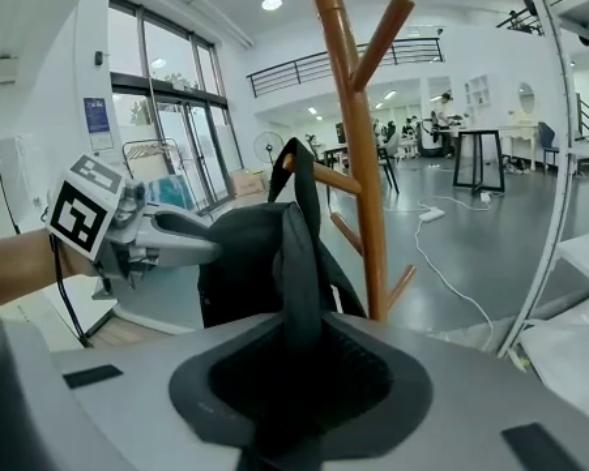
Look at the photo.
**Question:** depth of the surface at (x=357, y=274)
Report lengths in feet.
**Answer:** 4.1 ft.

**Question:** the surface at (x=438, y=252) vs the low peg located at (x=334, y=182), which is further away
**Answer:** The surface at (x=438, y=252).

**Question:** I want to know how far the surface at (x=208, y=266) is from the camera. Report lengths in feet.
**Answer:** 0.7 ft.

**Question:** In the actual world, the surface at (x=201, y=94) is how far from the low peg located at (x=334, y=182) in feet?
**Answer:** 16.2 ft.

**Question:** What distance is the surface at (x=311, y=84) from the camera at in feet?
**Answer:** 14.3 ft.

